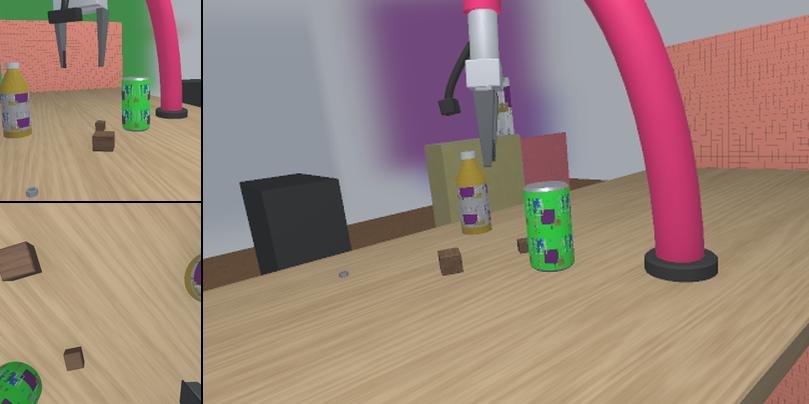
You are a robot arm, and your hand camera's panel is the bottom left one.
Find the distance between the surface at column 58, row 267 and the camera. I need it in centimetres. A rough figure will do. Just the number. 23
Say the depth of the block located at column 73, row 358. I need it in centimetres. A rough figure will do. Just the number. 22
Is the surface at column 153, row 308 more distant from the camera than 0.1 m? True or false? True
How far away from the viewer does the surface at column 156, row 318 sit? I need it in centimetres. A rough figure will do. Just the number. 24
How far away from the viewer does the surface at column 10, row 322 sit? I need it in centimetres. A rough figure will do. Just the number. 23
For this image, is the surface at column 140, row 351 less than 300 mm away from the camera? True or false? True
